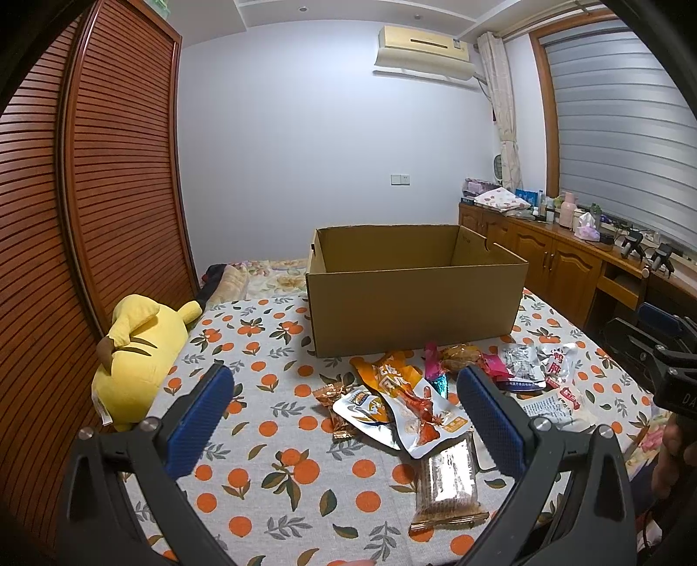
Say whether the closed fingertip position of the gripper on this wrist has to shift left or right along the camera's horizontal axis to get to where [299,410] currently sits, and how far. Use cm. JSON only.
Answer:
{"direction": "left", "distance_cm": 5.0}

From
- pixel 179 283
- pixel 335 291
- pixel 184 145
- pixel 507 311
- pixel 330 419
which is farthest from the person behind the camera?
pixel 184 145

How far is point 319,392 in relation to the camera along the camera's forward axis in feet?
0.876

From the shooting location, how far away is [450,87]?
1.757 meters

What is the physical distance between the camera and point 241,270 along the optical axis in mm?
1281

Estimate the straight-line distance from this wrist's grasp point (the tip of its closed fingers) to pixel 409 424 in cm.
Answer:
14.2

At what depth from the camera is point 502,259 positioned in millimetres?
372

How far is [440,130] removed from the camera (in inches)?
75.97

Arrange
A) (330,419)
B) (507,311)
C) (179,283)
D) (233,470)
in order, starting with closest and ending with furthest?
(233,470)
(330,419)
(507,311)
(179,283)

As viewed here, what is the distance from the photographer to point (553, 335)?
0.342m

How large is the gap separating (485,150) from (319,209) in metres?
1.668

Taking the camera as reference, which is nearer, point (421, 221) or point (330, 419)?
point (330, 419)

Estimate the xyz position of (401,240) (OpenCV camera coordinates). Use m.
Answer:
(0.109, -0.096, 0.519)

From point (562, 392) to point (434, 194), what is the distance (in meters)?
2.231

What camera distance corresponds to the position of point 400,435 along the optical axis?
0.215 meters

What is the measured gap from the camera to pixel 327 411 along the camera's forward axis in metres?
0.264

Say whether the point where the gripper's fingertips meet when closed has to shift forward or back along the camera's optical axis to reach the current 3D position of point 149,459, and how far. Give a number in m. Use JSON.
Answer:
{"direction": "back", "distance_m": 0.086}

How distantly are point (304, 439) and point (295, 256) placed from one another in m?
2.087

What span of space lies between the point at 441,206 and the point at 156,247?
218.1cm

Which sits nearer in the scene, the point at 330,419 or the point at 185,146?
the point at 330,419

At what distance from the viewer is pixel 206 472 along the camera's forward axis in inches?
7.19

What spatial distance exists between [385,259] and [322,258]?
131 mm

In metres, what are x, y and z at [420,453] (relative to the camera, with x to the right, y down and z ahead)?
(0.062, 0.137, 0.187)

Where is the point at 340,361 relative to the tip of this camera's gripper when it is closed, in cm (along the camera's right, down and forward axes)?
(-0.8, 6.0, 21.0)

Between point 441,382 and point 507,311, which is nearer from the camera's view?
point 441,382

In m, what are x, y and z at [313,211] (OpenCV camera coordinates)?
(-0.264, -0.626, 2.106)

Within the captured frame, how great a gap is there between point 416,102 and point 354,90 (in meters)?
0.533
